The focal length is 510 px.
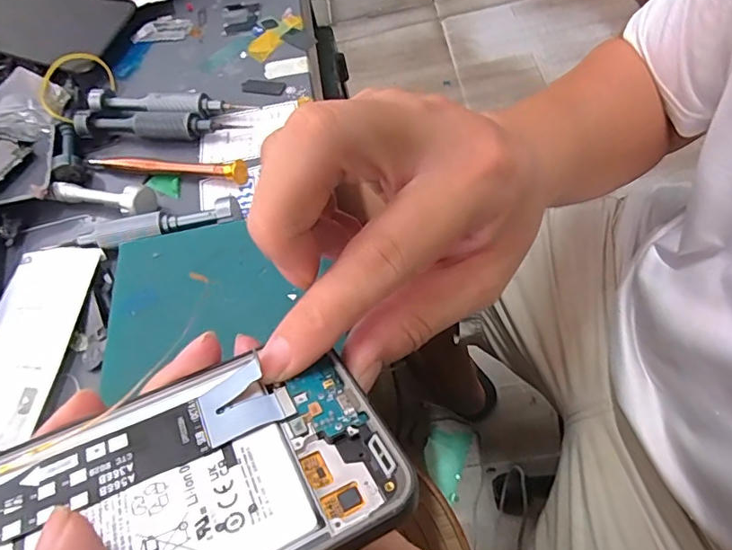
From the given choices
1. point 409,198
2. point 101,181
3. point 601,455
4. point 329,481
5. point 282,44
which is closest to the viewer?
point 329,481

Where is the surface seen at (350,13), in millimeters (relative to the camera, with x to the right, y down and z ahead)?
(-44, -773, 1514)

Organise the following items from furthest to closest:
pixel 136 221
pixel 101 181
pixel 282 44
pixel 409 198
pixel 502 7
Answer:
1. pixel 502 7
2. pixel 282 44
3. pixel 101 181
4. pixel 136 221
5. pixel 409 198

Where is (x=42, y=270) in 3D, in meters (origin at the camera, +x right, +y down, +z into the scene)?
(-0.168, -0.003, 0.269)

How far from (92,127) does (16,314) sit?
0.397ft

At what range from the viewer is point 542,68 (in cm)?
126.2

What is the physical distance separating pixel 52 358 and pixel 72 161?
118 mm

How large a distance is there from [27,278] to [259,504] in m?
0.211

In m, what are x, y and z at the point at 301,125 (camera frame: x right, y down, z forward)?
(-0.017, -0.040, 0.139)

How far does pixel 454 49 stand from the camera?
134.9 cm

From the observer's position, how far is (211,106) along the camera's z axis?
1.005 ft

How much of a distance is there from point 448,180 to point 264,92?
0.195 metres

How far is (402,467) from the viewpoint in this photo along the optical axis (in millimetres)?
134

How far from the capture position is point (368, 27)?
146.2 centimetres

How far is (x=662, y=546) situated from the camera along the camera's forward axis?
356 mm

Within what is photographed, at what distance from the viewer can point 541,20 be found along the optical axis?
1.335 meters

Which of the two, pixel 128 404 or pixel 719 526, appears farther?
pixel 719 526

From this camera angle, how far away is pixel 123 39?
36.2 centimetres

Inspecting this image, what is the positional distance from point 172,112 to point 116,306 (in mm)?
126

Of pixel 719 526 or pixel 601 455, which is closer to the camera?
pixel 719 526

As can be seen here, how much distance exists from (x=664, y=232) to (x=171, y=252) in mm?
360

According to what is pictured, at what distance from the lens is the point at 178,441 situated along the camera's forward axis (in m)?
0.150

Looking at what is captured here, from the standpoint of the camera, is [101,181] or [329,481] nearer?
[329,481]
